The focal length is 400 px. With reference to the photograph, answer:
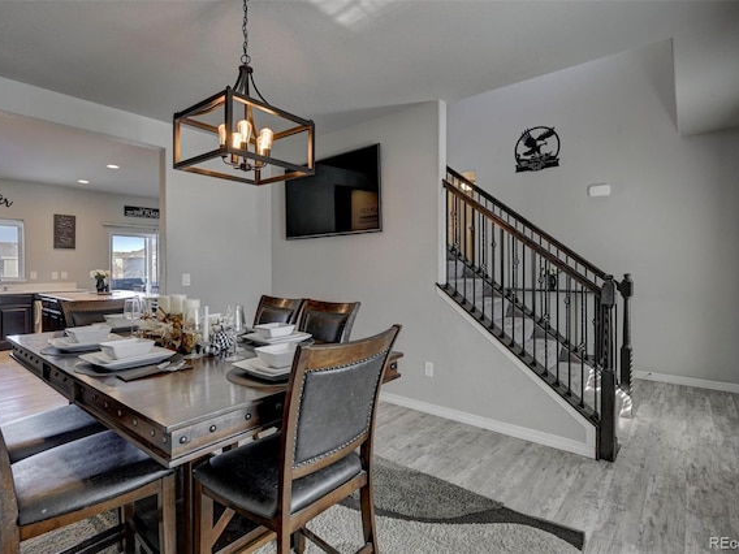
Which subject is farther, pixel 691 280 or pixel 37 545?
pixel 691 280

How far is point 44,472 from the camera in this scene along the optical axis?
4.48ft

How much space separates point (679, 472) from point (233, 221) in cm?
448

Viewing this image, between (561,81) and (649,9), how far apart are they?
2.97 meters

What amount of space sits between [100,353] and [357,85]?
254cm

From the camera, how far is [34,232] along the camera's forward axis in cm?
664

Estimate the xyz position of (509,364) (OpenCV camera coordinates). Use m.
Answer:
(1.07, 0.67, 3.06)

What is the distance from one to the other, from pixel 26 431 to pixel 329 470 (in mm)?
1344

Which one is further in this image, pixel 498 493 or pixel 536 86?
pixel 536 86

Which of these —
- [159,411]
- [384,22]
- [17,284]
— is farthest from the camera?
[17,284]

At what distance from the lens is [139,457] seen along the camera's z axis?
1487 mm

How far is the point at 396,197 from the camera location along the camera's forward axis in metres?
3.77

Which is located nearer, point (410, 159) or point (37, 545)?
point (37, 545)

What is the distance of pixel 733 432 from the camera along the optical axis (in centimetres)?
298

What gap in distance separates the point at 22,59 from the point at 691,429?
5.53 metres

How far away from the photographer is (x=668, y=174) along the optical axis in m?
4.26

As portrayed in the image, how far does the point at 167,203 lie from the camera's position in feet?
13.1

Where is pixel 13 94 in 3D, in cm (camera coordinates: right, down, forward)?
(-272, -140, 314)

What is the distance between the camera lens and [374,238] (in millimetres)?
3967

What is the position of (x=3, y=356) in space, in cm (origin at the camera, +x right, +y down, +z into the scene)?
(-508, 111, 570)

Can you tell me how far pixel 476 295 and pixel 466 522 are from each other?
2414mm

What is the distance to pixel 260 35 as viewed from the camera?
2482mm

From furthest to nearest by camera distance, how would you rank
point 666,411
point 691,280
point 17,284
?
point 17,284
point 691,280
point 666,411
